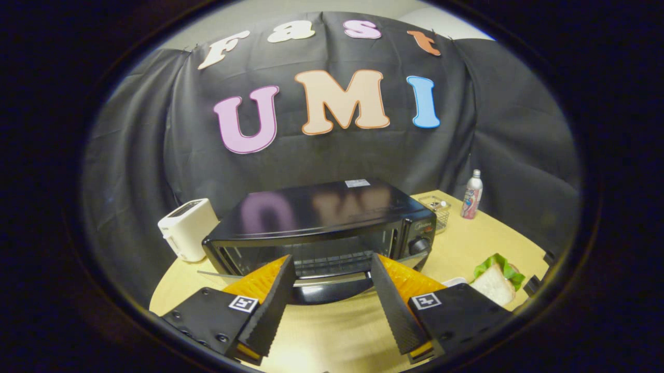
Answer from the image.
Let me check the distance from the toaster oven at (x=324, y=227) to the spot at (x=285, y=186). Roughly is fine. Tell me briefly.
Roughly 55 cm in a straight line.
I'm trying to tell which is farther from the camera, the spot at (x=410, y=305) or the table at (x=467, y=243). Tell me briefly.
The farther one is the table at (x=467, y=243).
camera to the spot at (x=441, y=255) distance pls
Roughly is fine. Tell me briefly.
The camera is 34 cm from the spot at (x=441, y=255).
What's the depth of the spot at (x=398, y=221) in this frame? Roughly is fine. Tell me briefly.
It's 20 cm away.
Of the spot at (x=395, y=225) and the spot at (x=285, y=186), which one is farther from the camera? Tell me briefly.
The spot at (x=285, y=186).
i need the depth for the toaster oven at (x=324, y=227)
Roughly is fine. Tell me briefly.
Its depth is about 19 cm.
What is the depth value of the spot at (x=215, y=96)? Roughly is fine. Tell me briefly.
It's about 49 cm away.
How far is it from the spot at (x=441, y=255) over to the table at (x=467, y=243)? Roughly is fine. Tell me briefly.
Best guess: 11 cm.
